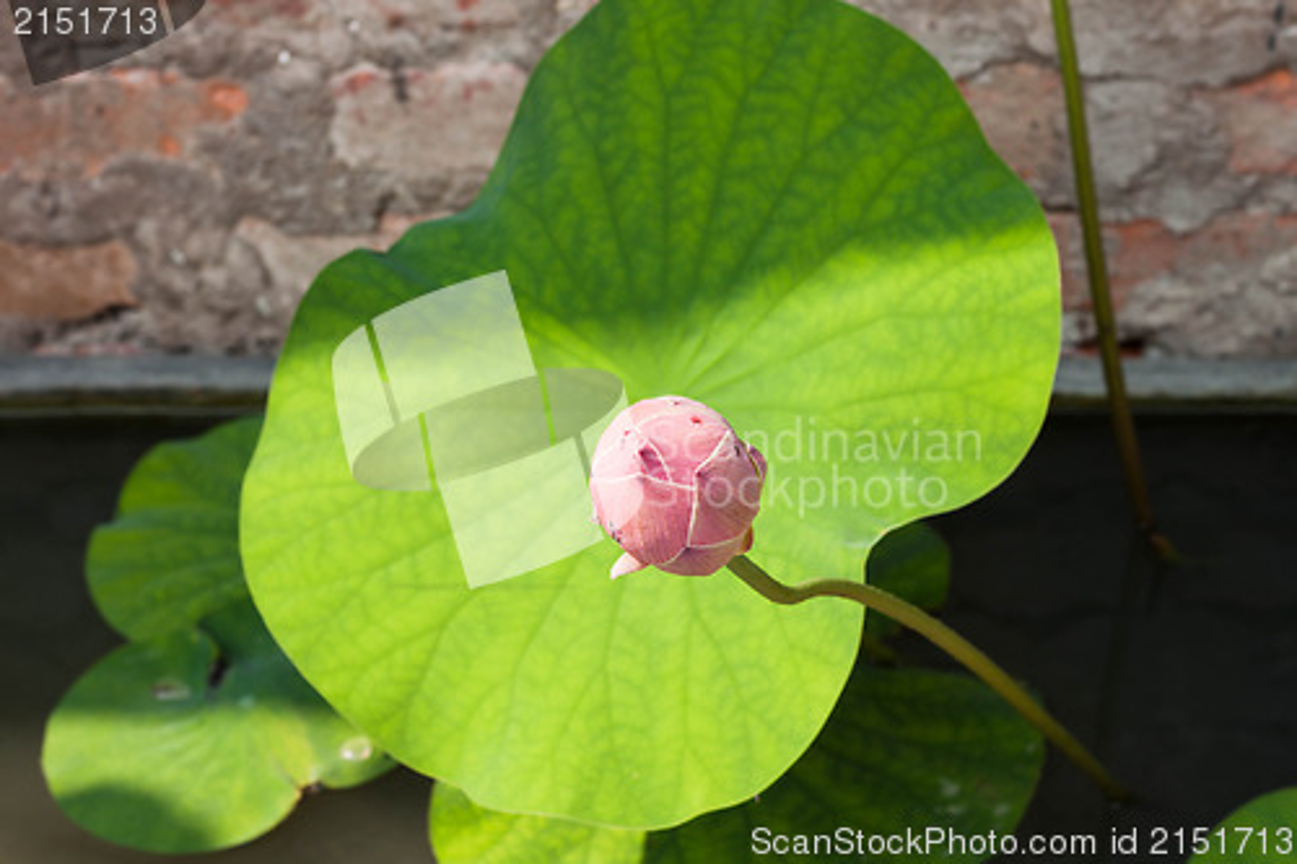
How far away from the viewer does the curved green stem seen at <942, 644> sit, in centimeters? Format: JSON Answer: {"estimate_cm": 104.9}
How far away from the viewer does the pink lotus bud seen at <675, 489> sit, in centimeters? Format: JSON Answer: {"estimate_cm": 79.4}
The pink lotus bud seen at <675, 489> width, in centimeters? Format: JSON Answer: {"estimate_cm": 7.2}
